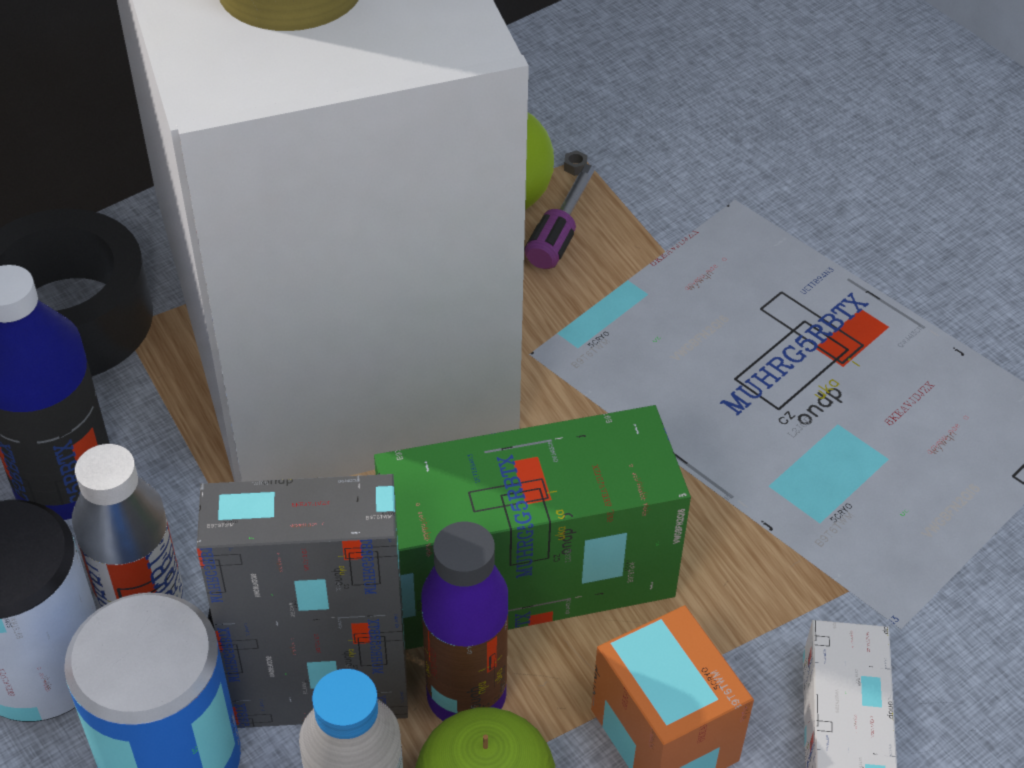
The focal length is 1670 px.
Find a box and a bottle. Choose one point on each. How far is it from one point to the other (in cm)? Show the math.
Box: at (549, 513), depth ~ 88.4 cm
Bottle: at (122, 528), depth ~ 86.9 cm
Difference across the image ~ 22.3 cm
Depth difference = 88.4 - 86.9 = 1.5 cm
Total distance = sqrt(difference across the image**2 + depth difference**2) = sqrt(22.3**2 + 1.5**2) = 22.4 cm
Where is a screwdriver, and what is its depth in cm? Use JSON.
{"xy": [556, 227], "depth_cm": 113.0}
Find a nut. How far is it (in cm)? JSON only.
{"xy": [572, 160], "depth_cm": 120.9}
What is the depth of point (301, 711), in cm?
89.9
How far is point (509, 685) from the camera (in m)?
0.93
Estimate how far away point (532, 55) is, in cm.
129.2
